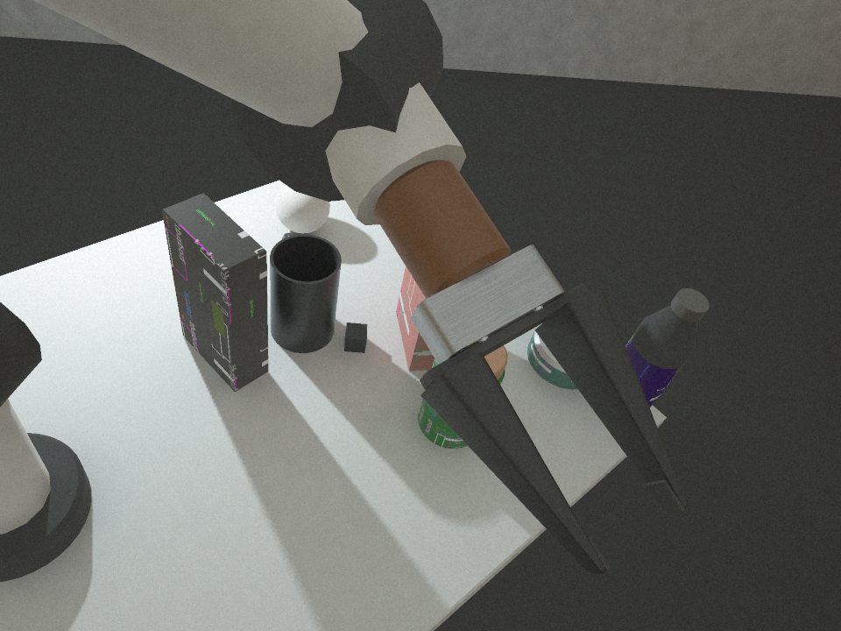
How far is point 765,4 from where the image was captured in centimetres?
296.7

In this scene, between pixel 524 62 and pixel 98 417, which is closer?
pixel 98 417

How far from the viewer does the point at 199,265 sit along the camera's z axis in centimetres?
54.8

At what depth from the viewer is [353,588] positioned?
1.763ft

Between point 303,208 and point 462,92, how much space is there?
7.390 feet

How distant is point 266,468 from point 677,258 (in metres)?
2.043

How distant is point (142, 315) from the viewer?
0.684 meters

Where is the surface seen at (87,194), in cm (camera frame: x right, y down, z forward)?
(-104.4, -38.0, 201.9)

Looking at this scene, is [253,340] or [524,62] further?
[524,62]

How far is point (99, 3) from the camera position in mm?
208

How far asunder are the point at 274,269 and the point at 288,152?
0.288 metres

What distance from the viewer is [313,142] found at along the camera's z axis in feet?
1.076

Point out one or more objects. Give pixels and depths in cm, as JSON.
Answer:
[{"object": "bottle", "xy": [666, 342], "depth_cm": 60.4}, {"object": "cube", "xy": [356, 337], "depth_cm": 68.4}]

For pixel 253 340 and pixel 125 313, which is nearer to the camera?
pixel 253 340

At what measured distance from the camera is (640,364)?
0.631 m

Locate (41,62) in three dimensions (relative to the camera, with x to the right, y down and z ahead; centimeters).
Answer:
(-143.4, -95.7, 244.1)

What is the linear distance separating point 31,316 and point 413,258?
0.523 metres

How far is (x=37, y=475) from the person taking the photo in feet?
1.599
